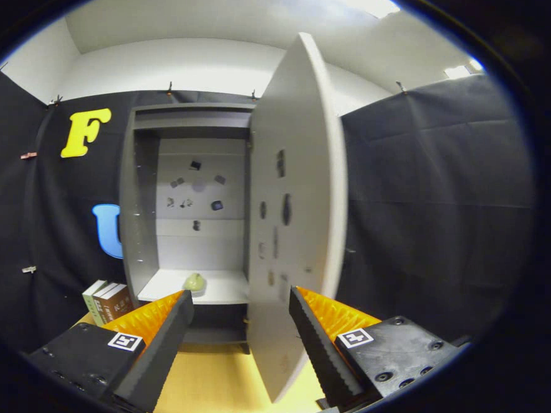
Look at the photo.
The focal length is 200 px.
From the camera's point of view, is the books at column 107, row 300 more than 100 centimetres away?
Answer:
no
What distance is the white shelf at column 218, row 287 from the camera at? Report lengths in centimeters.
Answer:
Approximately 60.2 centimetres.
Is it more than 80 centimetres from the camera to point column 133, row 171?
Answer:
no
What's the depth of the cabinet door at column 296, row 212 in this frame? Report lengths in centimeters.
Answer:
Roughly 27.0 centimetres.
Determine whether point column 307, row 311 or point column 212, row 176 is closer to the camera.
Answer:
Point column 307, row 311 is in front.
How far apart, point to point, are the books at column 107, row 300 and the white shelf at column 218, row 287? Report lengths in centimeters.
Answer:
Estimated: 39.2 centimetres.
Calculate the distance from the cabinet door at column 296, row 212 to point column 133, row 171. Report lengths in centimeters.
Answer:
About 48.6 centimetres.
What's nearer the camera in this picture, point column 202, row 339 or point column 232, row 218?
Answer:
That's point column 202, row 339.
